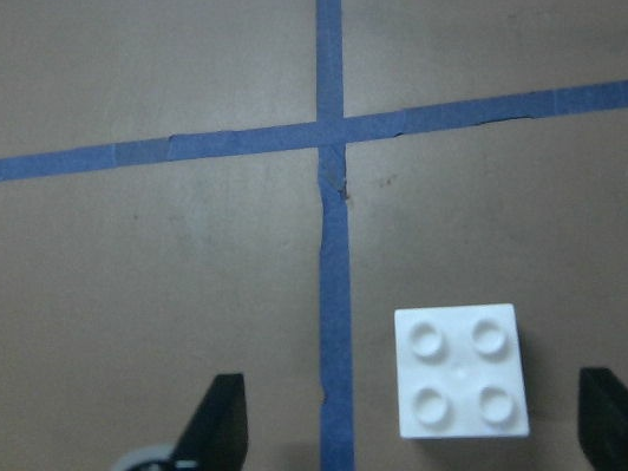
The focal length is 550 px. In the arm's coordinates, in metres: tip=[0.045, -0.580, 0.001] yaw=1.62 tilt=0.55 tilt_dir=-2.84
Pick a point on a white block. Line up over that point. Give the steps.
White block: at (462, 388)
Spot straight below the gripper: (408, 385)
Gap right in the image ~ 0.016 m
Gap up in the image ~ -0.003 m
Image right, in the arm's axes = (cos(yaw), sin(yaw)) = (cos(1.62), sin(1.62)) = (-0.049, 0.999)
Image up, in the arm's axes = (-sin(yaw), cos(yaw)) = (-0.999, -0.049)
Move = gap right * image right + gap up * image up = 0.016 * (-0.049, 0.999) + (-0.003) * (-0.999, -0.049) = (0.002, 0.016) m
Goal = tip + move = (0.045, -0.580) + (0.002, 0.016) = (0.047, -0.564) m
Distance to move = sqrt(0.002**2 + 0.016**2) = 0.016 m
Lined up before moving (within 0.02 m)? 0.016 < 0.02, so yes
